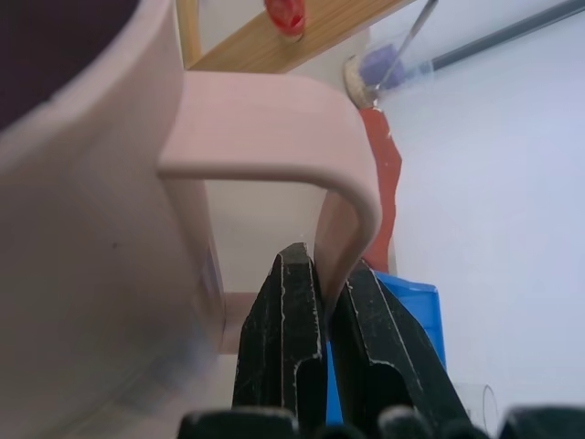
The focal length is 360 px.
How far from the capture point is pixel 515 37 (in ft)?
2.157

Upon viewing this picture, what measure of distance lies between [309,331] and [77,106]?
2.59 inches

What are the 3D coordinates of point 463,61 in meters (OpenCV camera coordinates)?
(0.350, -0.312, 0.709)

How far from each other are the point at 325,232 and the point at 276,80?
31mm

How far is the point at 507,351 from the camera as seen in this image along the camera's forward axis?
0.549 meters

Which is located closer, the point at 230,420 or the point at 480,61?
the point at 230,420

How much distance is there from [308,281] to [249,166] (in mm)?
30

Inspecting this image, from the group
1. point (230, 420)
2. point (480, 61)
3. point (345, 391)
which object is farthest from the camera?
point (480, 61)

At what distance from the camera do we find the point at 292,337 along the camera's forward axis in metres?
0.061

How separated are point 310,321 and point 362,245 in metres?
0.016

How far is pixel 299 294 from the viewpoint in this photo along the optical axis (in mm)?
69

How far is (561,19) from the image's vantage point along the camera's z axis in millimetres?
613

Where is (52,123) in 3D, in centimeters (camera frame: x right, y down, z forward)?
(-4.8, -1.9, 7.2)

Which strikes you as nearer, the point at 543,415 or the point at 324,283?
the point at 543,415

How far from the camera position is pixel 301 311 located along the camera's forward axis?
0.214 ft

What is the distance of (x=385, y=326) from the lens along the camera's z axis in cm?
6.3

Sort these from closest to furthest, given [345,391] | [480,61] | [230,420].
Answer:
[230,420] → [345,391] → [480,61]

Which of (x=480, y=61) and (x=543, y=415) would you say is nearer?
(x=543, y=415)

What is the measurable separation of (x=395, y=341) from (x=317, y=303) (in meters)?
0.015

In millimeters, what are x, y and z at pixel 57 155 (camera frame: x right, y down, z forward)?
(-47, -13, 73)

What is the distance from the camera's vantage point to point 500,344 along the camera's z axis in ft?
1.828

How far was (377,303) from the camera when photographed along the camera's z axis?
0.222 ft

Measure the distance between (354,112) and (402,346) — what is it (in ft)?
0.142
